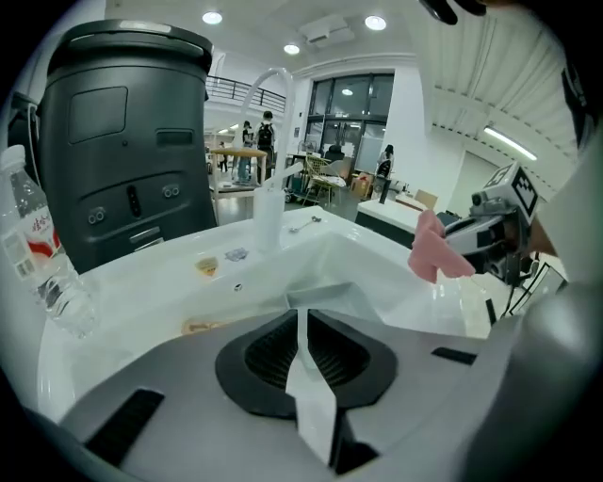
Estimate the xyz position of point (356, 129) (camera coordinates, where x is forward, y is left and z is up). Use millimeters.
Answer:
(4677, -2150, 4527)

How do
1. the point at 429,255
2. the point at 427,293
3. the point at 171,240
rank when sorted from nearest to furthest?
the point at 429,255 → the point at 171,240 → the point at 427,293

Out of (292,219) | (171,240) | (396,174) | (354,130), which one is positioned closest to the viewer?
(171,240)

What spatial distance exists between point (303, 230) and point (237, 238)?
6.50 inches

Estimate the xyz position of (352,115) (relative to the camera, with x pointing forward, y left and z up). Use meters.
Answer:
(4.512, -2.022, 5.161)

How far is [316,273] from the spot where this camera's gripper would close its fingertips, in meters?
0.310

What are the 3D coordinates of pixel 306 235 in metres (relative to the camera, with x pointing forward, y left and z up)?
(0.349, -0.008, 0.013)

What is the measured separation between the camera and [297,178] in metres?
2.965

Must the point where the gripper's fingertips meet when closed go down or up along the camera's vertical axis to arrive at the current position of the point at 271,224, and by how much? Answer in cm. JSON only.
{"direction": "up", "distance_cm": 8.4}

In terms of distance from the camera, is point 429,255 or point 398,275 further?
point 398,275

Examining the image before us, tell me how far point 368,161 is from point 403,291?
6170mm

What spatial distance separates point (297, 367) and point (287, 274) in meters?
0.194

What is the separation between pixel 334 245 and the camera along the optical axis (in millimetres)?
400

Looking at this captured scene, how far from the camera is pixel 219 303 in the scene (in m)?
0.204

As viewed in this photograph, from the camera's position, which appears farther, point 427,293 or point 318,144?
point 318,144

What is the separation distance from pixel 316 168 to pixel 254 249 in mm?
2262

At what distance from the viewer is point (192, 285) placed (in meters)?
0.174

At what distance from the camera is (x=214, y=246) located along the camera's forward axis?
0.244m

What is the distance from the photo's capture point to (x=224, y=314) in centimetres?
21.9

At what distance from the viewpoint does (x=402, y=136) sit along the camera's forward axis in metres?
3.514

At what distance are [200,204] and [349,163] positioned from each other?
6223 millimetres

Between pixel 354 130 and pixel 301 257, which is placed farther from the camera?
pixel 354 130

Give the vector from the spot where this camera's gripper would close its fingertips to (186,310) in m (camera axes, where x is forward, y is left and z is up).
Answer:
(0.052, 0.180, -0.048)

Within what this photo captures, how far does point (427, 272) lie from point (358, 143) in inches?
255.89

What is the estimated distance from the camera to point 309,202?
7.543 feet

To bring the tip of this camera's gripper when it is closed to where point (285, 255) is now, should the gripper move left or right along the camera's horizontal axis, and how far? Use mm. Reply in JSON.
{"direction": "left", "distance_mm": 44}

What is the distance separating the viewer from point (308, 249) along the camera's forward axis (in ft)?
1.149
